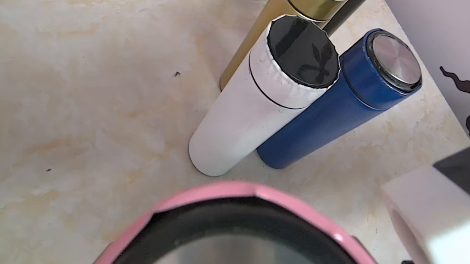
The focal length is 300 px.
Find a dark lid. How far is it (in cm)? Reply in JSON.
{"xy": [304, 55], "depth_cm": 21.7}
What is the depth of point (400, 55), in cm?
26.3
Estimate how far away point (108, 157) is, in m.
0.352
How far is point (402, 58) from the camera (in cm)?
26.2
